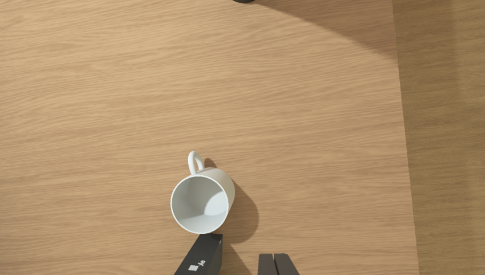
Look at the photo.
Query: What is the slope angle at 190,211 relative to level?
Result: 89°.
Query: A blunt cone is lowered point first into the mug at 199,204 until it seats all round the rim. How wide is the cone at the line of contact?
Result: 9 centimetres.
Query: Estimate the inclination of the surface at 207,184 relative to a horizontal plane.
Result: 0°.
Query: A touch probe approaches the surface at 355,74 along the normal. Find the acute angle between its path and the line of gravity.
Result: 0°.
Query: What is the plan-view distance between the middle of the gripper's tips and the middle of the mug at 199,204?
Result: 13 centimetres.
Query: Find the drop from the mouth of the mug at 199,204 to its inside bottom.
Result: 7 centimetres.
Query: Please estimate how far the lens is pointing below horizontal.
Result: 83°.
